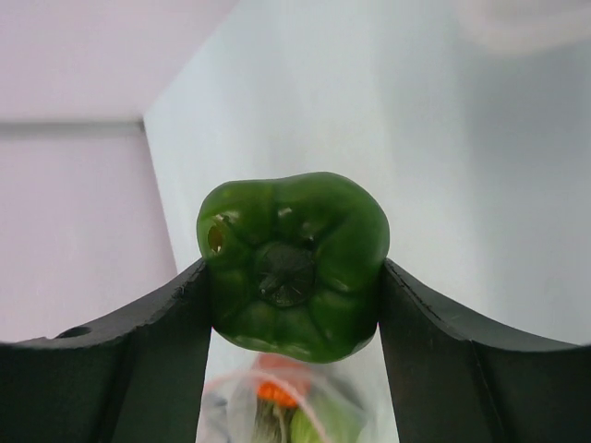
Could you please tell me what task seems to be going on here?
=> The gripper seems to be picking up or moving a vegetable.
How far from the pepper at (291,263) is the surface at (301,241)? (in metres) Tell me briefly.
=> They're about 0.008 metres apart.
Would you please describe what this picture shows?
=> A dark two-fingered gripper holds a shiny green bell pepper above a pale surface, with a blurry container of colourful items below it.
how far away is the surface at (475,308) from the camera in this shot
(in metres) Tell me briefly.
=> That's 0.326 metres.
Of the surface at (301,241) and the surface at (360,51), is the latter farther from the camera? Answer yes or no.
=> yes
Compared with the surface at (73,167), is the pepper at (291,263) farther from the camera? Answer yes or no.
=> no
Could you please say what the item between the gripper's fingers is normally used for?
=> Cooking and eating.
